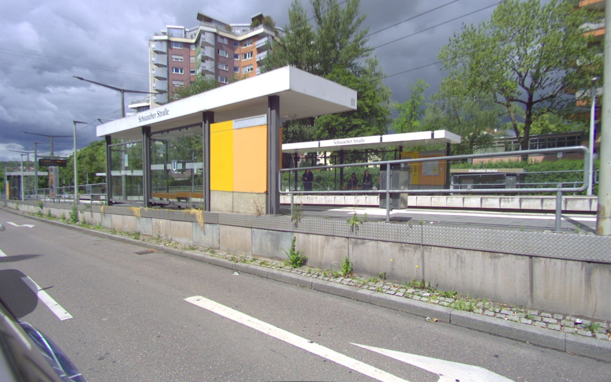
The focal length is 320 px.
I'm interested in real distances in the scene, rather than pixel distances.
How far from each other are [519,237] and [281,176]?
396cm

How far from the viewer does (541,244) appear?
11.2 feet

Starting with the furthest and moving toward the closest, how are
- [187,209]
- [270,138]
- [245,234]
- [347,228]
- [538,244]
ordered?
[187,209]
[245,234]
[270,138]
[347,228]
[538,244]

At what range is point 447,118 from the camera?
33189 mm

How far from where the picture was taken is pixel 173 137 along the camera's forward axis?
12.8m

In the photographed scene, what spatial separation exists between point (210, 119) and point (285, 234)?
3575mm

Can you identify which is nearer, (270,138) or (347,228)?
(347,228)

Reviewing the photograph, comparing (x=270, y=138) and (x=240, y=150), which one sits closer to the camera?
(x=270, y=138)

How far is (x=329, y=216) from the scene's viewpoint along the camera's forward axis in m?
5.55

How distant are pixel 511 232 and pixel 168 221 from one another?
8.24m

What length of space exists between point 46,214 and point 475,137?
37630 mm

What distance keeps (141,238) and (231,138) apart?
16.3 ft

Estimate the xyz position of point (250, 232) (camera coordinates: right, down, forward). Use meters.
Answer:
(-1.05, 0.87, 6.66)

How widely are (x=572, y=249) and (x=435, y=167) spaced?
12012 mm

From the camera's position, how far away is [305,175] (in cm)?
1919

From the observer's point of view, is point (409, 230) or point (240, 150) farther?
point (240, 150)

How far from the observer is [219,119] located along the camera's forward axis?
8.86 metres

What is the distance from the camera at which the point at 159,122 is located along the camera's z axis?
9277mm

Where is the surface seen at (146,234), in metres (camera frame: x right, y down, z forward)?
(-4.91, 1.37, 10.08)

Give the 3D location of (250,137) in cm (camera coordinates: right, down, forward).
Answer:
(-106, -107, 664)

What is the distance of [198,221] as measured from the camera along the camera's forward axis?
25.7ft

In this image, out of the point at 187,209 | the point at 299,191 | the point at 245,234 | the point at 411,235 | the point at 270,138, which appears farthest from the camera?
the point at 187,209

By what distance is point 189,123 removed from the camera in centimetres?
946
